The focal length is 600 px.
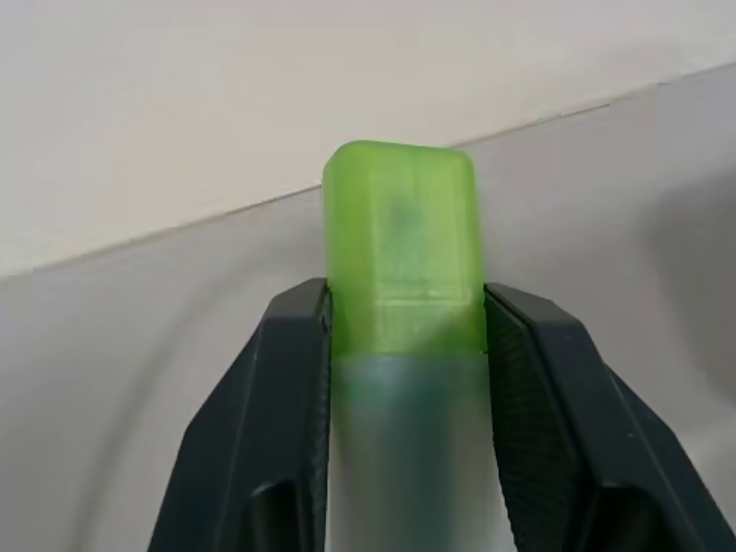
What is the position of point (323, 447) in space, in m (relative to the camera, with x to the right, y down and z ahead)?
(-0.005, 0.021, 0.074)

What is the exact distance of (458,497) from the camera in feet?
0.291

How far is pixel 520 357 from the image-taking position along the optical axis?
0.257 feet

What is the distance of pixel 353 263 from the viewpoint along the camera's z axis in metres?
0.096

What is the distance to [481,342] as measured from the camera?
0.095 meters

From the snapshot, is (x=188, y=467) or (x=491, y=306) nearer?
(x=188, y=467)

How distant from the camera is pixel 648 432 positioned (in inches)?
2.59

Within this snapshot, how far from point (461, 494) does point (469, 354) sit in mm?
21

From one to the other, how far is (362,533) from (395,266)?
1.59 inches

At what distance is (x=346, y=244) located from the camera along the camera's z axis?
97mm

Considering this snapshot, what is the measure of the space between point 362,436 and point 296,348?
22 mm

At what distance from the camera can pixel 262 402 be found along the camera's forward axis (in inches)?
2.66

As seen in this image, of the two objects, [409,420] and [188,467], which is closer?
[188,467]

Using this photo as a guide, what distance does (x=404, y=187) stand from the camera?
0.327ft

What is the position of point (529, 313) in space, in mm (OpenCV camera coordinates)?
(22, 5, 83)

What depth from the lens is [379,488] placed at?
8.8cm

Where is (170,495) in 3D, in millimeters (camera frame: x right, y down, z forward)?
(-21, 23, 62)

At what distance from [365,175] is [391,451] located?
44mm

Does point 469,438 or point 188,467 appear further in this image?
point 469,438

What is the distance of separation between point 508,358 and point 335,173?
43mm
